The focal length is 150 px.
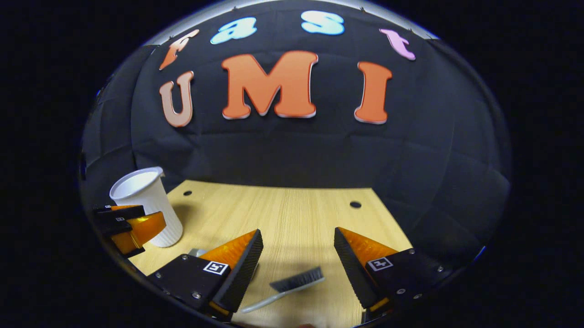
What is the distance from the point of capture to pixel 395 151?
457mm

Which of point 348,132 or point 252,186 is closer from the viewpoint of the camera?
point 348,132

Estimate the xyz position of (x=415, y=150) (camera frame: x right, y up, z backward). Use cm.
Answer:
(44.5, 7.2, -38.5)

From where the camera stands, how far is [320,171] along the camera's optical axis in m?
0.550

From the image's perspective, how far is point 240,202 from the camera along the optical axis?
0.546 metres

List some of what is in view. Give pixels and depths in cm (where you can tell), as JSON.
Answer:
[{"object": "cup", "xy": [146, 200]}, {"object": "table", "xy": [283, 214], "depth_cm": 48.2}, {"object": "dustpan", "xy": [196, 252]}, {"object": "small broom", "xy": [292, 284]}]

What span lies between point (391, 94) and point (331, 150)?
0.305 m

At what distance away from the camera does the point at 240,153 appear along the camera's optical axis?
0.513 m

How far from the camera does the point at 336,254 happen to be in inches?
12.07

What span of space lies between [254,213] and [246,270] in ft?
1.410

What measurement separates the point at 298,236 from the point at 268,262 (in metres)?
0.128

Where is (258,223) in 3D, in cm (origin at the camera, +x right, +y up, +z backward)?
(-11.4, -20.8, -43.7)

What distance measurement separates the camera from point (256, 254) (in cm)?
11.0

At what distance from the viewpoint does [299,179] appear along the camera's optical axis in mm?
593

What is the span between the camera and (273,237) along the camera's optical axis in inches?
15.01

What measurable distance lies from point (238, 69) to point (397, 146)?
60.3 centimetres

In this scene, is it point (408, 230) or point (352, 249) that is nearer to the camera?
point (352, 249)

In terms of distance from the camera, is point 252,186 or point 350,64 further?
point 252,186
